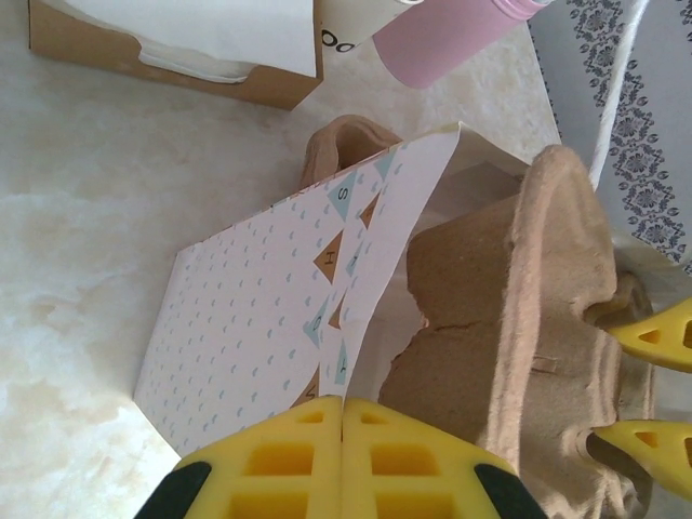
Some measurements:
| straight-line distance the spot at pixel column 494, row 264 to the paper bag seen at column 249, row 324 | 3.9 inches |
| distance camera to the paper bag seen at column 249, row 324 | 6.3 inches |
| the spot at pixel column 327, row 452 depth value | 2.6 inches |
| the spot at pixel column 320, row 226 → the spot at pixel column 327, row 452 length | 3.1 inches |
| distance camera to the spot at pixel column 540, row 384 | 5.8 inches |
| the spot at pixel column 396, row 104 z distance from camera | 19.2 inches |
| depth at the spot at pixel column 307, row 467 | 2.8 inches |
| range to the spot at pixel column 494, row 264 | 3.7 inches |
